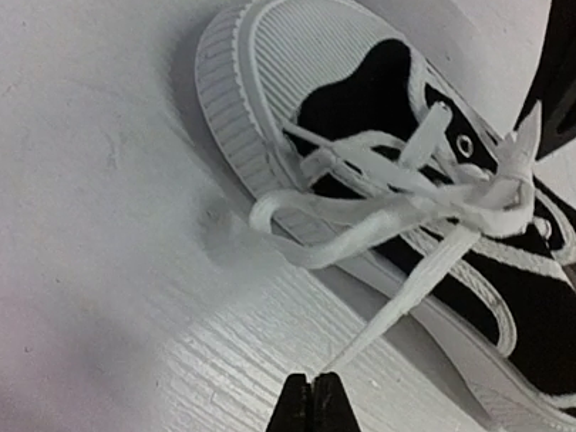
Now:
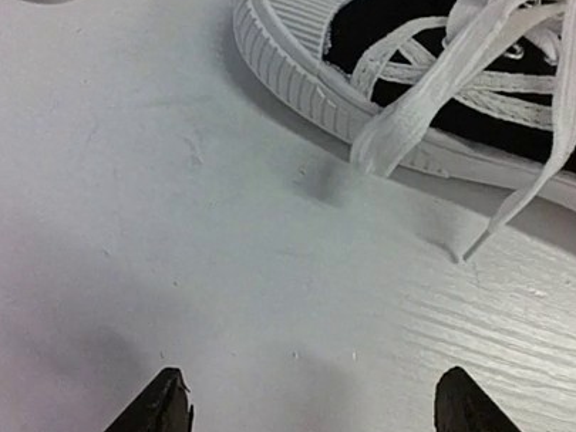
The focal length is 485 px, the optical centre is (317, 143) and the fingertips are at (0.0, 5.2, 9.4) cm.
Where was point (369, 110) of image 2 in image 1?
[304, 192]
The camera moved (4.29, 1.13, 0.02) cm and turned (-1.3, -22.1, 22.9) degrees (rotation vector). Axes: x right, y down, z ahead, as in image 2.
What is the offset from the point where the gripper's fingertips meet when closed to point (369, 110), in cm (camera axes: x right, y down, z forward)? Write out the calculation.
Match in image 1: (304, 192)
Lens distortion: small
With the camera's turn undone = (304, 192) rotated by (1.3, 22.1, -22.9) degrees = (514, 146)
Disparity in x = 514 - 369 = 145 px
Pixels from centre = 514 - 317 = 197 px
Depth = (focal length · move right - pixels from centre · move ahead) / disparity = (485 · 4.29 - 197 · 0.02) / 145 = (2080.65 - 3.94) / 145 = 2076.71 / 145 = 14.3 cm
Right of the camera = (x - centre x) · depth / focal length = (369 - 317) · 14.3 / 485 = 1.5 cm
Down from the camera = (y - centre y) · depth / focal length = (110 - 143) · 14.3 / 485 = -1.0 cm
From the fingertips = (right, down, depth) - fingertips = (1.5, -1.0, 14.3) - (0.0, 5.2, 9.4) = (1.5, -6.2, 4.9) cm
Is that point where the fingertips would close? no
